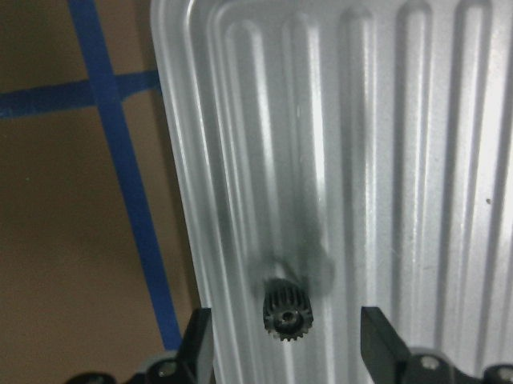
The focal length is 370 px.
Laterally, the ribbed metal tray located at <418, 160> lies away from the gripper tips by 2.0 inches to the right.
